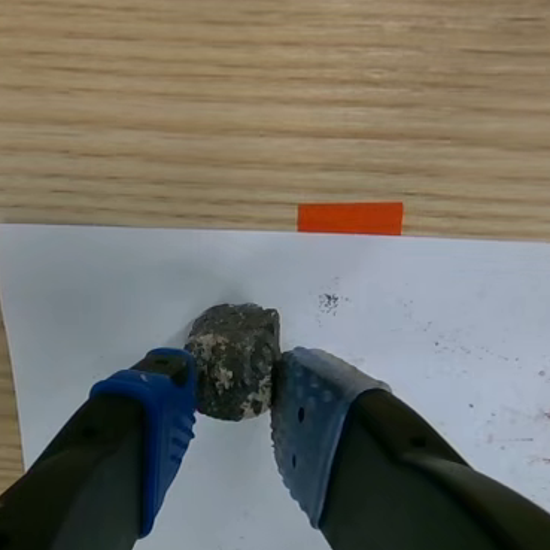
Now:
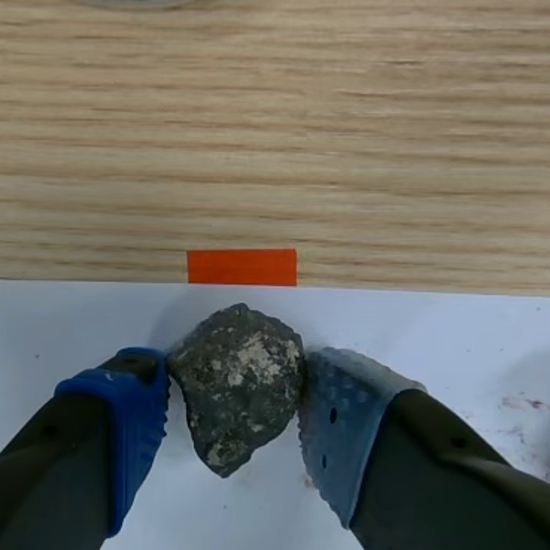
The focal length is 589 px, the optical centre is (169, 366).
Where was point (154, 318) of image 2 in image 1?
[261, 269]
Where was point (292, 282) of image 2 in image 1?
[397, 232]
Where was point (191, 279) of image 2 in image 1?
[300, 229]
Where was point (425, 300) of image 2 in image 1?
[523, 252]
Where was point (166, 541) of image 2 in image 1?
[254, 487]
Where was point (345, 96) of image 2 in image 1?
[463, 52]
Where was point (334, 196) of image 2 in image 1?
[444, 150]
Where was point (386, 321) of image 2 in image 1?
[484, 273]
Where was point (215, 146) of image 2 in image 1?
[334, 102]
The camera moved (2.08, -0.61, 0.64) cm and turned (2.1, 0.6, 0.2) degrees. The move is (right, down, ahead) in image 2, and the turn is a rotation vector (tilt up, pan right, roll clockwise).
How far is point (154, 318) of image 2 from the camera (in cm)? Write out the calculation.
Same point in image 1: (261, 269)
Lens distortion: small
Corrected for the turn = (261, 269) rotated by (-2.1, -0.6, -0.2) degrees = (254, 291)
Shift in x = 254 - 154 = 100 px
Pixels from centre = 254 - 169 = 85 px
Depth = (focal length * move right - pixels from centre * move ahead) / shift = (589 * 2.08 - 85 * 0.64) / 100 = (1225.12 - 54.4) / 100 = 1170.72 / 100 = 11.7 cm
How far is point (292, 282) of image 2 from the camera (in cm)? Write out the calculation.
Same point in image 1: (397, 232)
Lens distortion: small
Corrected for the turn = (397, 232) rotated by (-2.1, -0.6, -0.2) degrees = (388, 254)
Shift in x = 388 - 292 = 96 px
Pixels from centre = 388 - 169 = 219 px
Depth = (focal length * move right - pixels from centre * move ahead) / shift = (589 * 2.08 - 219 * 0.64) / 96 = (1225.12 - 140.16) / 96 = 1084.96 / 96 = 11.3 cm
